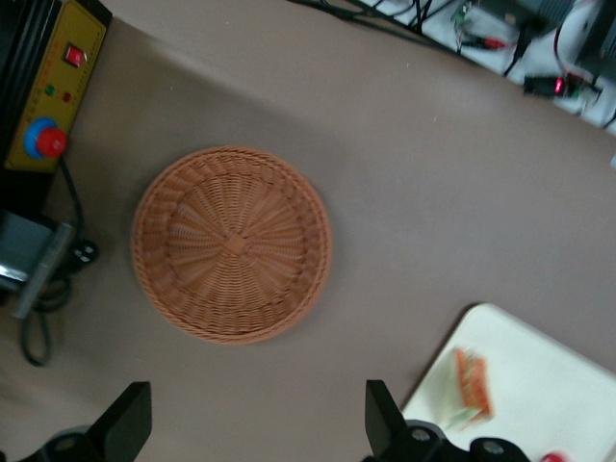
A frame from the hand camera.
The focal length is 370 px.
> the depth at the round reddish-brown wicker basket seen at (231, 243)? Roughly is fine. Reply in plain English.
580 mm, roughly.
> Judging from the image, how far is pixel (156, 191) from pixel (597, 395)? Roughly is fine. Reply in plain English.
Just about 799 mm.
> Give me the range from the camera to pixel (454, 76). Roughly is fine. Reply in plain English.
I'd estimate 581 mm.
